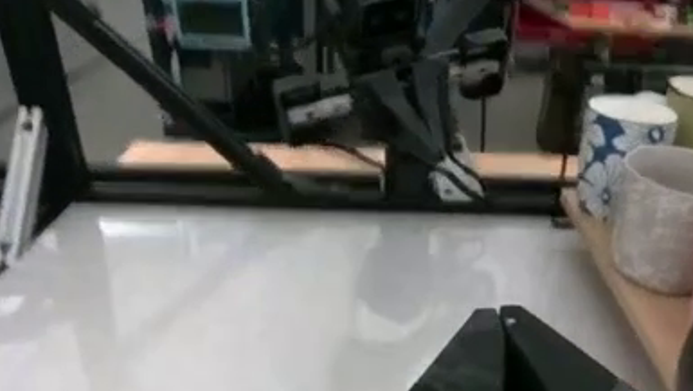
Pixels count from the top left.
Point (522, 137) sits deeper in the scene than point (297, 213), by 238.6 cm.
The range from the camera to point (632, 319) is 40.9 cm.
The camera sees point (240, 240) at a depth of 58.4 cm.
